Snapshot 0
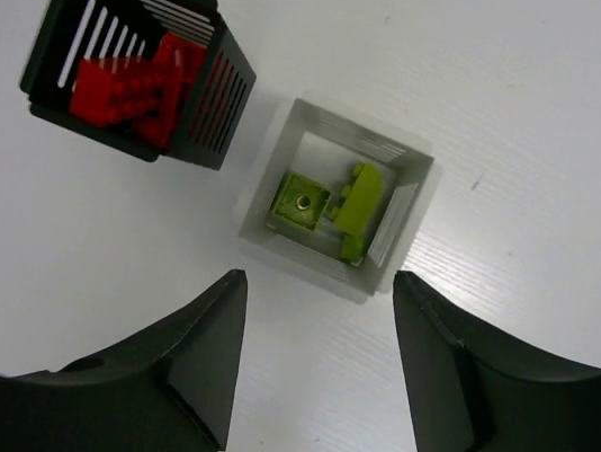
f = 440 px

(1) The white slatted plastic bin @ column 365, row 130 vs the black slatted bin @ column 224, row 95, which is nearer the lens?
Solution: The white slatted plastic bin is nearer the lens.
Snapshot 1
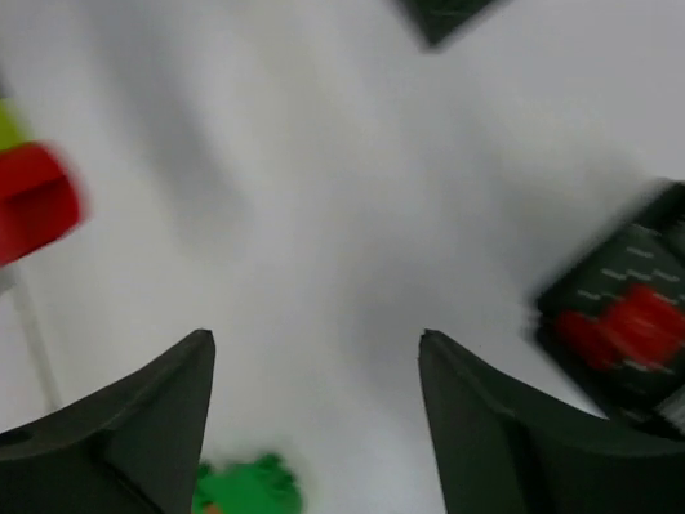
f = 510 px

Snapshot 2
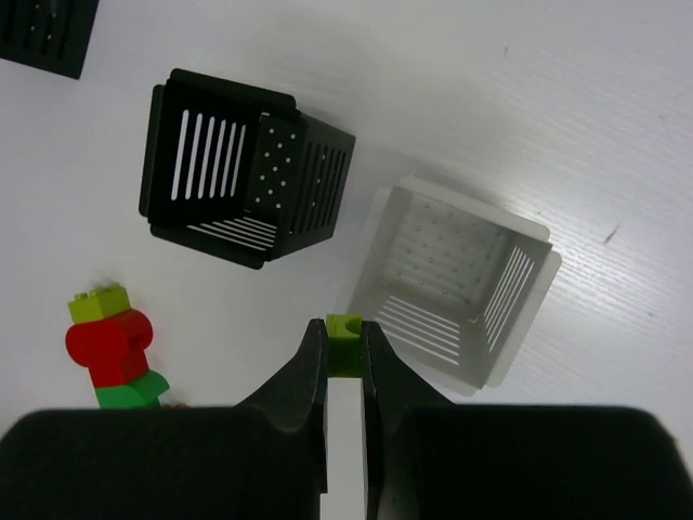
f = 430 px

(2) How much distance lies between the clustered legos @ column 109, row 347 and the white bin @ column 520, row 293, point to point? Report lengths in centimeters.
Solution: Estimated: 31.8 centimeters.
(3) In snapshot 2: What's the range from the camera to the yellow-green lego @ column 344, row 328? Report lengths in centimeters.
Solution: 14.0 centimeters or so.
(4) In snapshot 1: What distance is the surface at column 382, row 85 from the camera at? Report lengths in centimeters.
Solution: Roughly 34.4 centimeters from the viewpoint.
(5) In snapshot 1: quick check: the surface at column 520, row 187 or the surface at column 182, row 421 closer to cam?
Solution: I'd say the surface at column 182, row 421.
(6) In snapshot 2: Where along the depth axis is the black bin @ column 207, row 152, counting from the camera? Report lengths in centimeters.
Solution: Maybe 26.1 centimeters.
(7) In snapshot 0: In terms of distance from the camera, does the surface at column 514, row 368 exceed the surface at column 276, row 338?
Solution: No
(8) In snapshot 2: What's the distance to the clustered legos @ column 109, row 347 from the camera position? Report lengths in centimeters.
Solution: Roughly 34.5 centimeters.
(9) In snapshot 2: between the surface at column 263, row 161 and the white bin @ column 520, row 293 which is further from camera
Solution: I think the surface at column 263, row 161.
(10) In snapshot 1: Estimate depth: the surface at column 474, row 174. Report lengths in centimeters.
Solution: Close to 31.6 centimeters.
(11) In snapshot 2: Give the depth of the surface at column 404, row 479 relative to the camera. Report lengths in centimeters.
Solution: The depth is 5.4 centimeters.
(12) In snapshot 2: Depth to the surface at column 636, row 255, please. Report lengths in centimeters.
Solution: It's roughly 26.8 centimeters from the lens.
